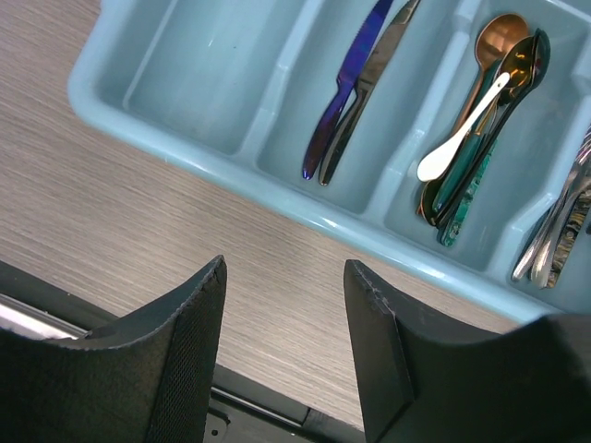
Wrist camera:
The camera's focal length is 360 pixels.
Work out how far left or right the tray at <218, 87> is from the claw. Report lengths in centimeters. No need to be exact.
Left by 7 cm

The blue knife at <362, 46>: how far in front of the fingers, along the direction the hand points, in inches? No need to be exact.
Roughly 11 in

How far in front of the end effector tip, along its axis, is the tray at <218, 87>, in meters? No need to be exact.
Roughly 0.24 m

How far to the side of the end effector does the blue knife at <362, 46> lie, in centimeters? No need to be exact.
Right by 7 cm

